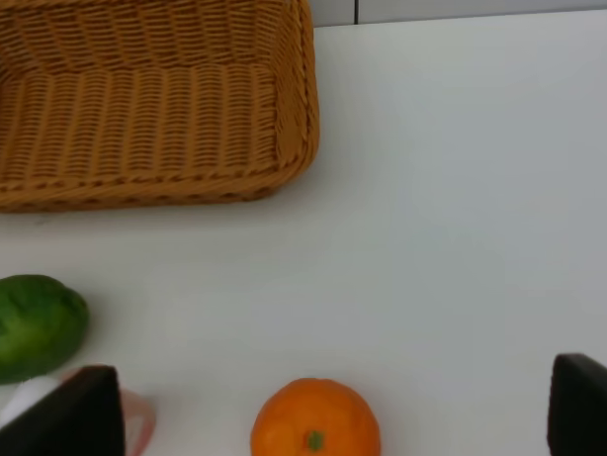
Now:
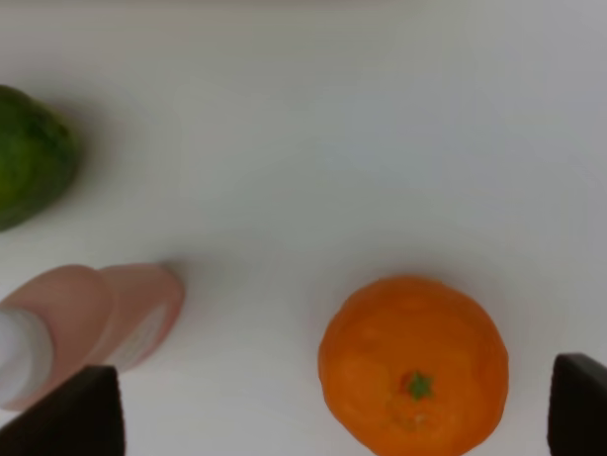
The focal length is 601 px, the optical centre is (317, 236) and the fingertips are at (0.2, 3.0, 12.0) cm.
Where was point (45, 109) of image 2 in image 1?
[73, 289]
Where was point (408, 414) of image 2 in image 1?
out of view
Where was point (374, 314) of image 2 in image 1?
[284, 400]
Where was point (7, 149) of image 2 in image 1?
[47, 308]
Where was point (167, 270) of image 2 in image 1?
[145, 400]
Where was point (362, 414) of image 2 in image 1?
out of view
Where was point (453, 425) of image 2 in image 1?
out of view
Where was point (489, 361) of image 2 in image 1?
[361, 422]
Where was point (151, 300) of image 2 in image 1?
[134, 407]
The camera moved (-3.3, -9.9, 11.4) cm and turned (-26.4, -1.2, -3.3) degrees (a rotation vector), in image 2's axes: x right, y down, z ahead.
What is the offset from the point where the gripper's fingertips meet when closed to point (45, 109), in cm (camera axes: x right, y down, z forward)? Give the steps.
Match in image 1: (73, 289)
Lens distortion: small
Corrected for the turn = (73, 289) rotated by (26.4, 1.2, 3.3) degrees = (76, -14)
Shift in y = -14 − 109 = -123 px
Pixels from centre = -14 − 236 = -250 px
Depth = (focal length × move down − pixels from centre × move ahead) / shift = (601 × (-9.9) − (-250) × 11.4) / (-123) = (-5949.9 − (-2850)) / (-123) = -3099.9 / (-123) = 25.2 cm
Right of the camera = (x − centre x) × depth / focal length = (45 − 317) × 25.2 / 601 = -11.4 cm
Down from the camera = (y − centre y) × depth / focal length = (109 − 236) × 25.2 / 601 = -5.3 cm
Offset = (right, down, depth) − fingertips = (-11.4, -5.3, 25.2) − (0.2, 3.0, 12.0) = (-11.6, -8.3, 13.2) cm
Is that point where the fingertips would close? no
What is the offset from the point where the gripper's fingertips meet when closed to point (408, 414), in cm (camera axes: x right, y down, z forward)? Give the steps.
Match in image 1: out of view, so can't triangulate
Estimated depth ≈ 22.0 cm
Right of the camera = (x − centre x) × depth / focal length = (408 − 317) × 22.0 / 601 = 3.3 cm
Down from the camera = (y − centre y) × depth / focal length = (414 − 236) × 22.0 / 601 = 6.5 cm
Offset = (right, down, depth) − fingertips = (3.3, 6.5, 22.0) − (0.2, 3.0, 12.0) = (3.1, 3.5, 10.0) cm
Is that point where the fingertips would close? no
